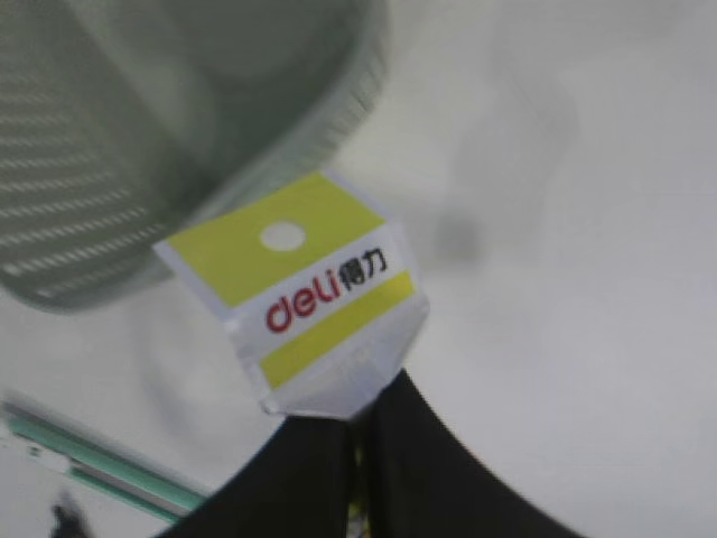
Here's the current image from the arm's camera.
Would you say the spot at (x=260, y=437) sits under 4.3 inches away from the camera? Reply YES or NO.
NO

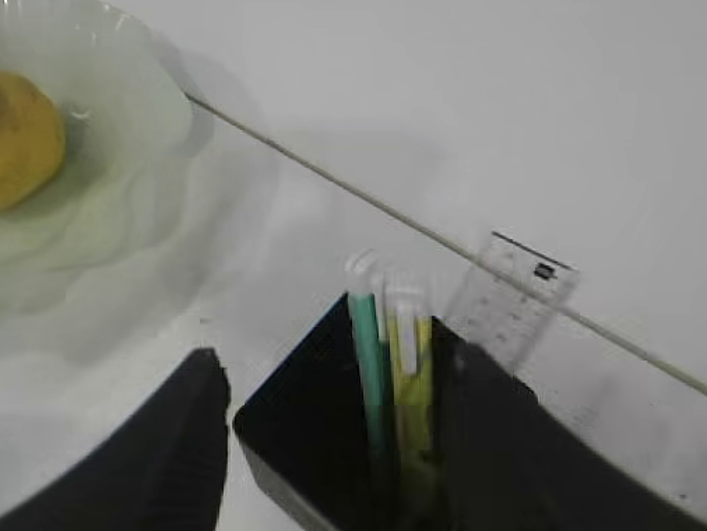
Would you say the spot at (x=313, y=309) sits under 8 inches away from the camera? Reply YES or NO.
NO

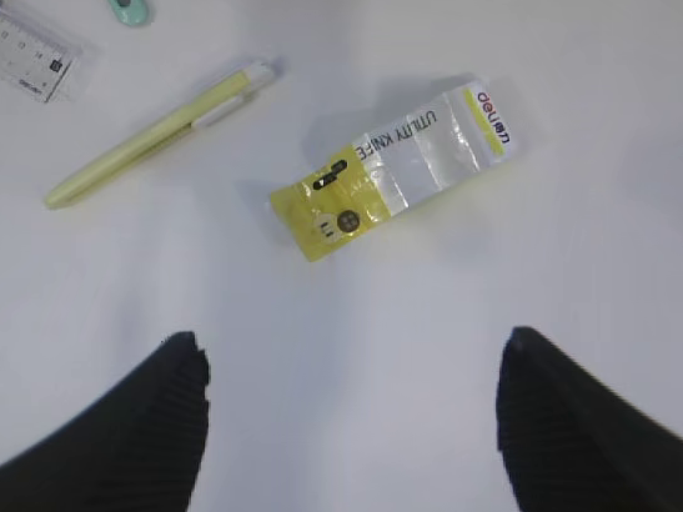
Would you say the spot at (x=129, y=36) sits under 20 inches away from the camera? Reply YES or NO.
YES

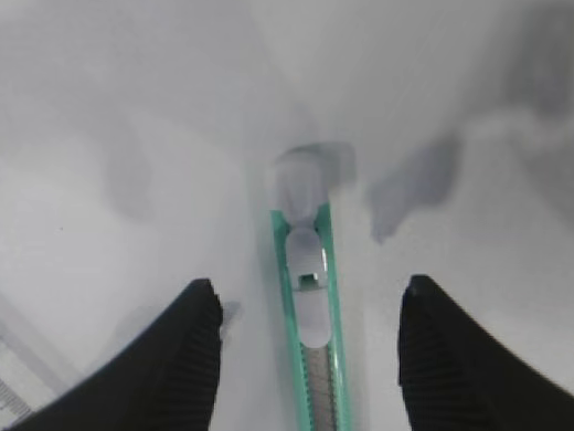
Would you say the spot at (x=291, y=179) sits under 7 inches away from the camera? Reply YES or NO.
YES

